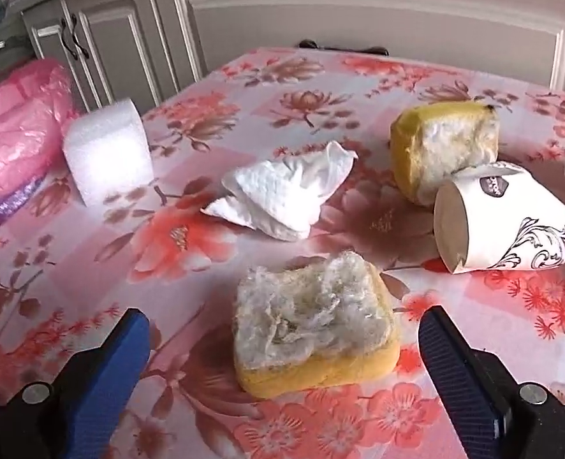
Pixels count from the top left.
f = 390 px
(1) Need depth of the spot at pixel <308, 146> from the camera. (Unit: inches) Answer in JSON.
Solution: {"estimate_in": 11.6}
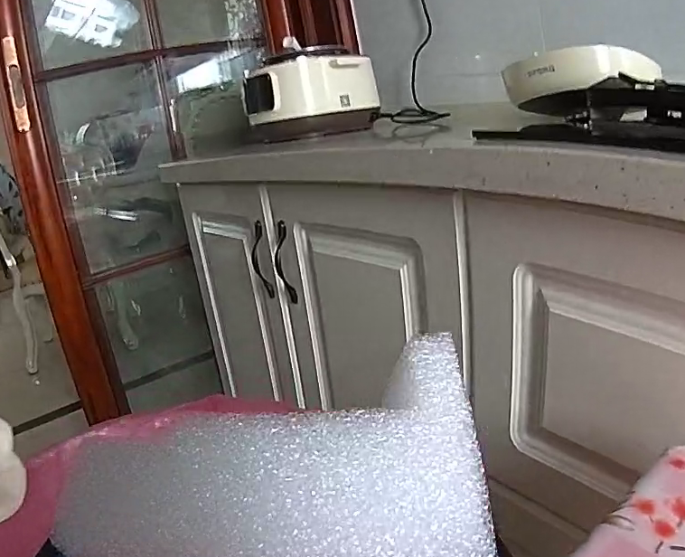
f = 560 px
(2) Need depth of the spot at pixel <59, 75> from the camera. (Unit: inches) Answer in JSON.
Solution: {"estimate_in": 43.3}
